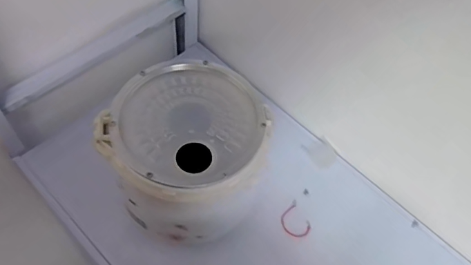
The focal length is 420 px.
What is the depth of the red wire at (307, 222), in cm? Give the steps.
Endpoints: (287, 208), (304, 236)
True span ≈ 5.1 cm
Span in pixels = √((304 − 287)² + (236 − 208)²) = 33 px
Distance = focal length × true span ÷ span in pixels = 420 × 5.1 ÷ 33 = 64.9 cm
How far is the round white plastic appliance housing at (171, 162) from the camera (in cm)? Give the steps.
Endpoints: (187, 59), (186, 243)
True span ≈ 24.8 cm
Span in pixels = √((187 − 186)² + (243 − 59)²) = 184 px
Distance = focal length × true span ÷ span in pixels = 420 × 24.8 ÷ 184 = 56.6 cm
